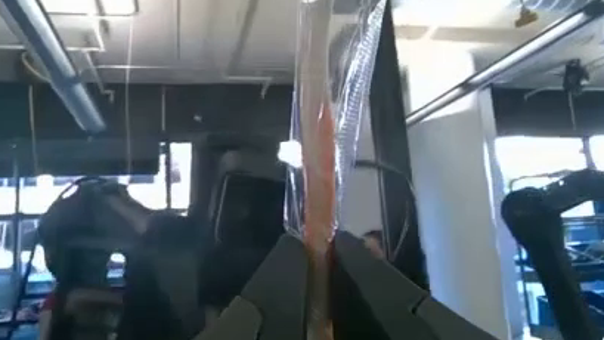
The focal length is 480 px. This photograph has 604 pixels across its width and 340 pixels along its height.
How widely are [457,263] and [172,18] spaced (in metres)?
3.269

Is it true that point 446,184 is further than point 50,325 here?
Yes

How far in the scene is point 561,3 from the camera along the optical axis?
10.496 feet

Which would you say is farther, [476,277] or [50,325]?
[476,277]

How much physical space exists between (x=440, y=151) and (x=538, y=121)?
1.139 m

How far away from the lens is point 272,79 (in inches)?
190.61

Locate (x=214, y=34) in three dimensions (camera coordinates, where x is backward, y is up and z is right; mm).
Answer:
(-3938, 1126, -728)

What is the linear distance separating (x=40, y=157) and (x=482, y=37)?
3999mm

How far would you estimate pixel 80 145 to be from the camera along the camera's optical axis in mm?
4284

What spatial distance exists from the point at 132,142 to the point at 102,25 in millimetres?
1226

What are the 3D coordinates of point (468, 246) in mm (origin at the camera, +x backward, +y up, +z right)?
(-4424, -690, 1511)

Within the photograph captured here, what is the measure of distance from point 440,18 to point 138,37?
2.366 meters

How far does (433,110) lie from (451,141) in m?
0.351

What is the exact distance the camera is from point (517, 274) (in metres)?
4.366

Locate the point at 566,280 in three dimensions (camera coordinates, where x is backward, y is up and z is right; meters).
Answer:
(-0.631, -0.142, 0.340)

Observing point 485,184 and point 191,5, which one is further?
point 485,184

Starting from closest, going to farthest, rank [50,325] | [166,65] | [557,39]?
[50,325], [557,39], [166,65]

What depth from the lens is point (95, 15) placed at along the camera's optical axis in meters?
3.412

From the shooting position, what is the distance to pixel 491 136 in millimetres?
4537

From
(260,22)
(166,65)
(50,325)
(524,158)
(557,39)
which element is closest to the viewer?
(50,325)

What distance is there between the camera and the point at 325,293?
0.093m

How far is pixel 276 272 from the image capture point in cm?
8.2

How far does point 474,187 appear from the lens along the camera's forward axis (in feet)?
14.664
